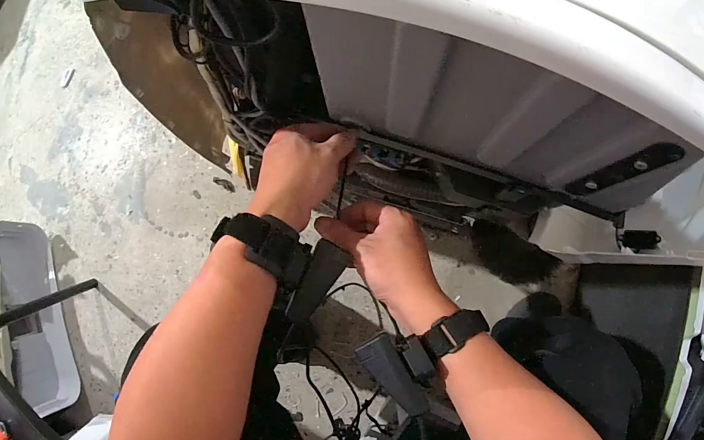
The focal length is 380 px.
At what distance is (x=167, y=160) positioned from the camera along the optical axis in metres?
0.768

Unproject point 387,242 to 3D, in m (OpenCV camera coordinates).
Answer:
(0.029, 0.018, 0.304)

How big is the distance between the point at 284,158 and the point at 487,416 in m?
0.245

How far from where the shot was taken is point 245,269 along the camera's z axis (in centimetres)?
24.9

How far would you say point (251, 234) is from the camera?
0.256 m

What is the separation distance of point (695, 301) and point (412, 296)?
545mm

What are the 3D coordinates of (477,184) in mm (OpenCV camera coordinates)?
(142, -41, 414)

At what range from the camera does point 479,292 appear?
2.389 ft

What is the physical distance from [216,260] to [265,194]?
5.9 cm

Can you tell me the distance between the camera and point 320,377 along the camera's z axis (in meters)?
0.718

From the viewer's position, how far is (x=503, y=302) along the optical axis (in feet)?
2.382

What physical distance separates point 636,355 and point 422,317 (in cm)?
50.7

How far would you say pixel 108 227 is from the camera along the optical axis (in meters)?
0.773

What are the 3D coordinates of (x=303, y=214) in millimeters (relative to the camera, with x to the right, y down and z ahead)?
(-37, -4, 290)

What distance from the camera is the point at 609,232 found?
0.539 m

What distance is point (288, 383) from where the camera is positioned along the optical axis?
733 millimetres
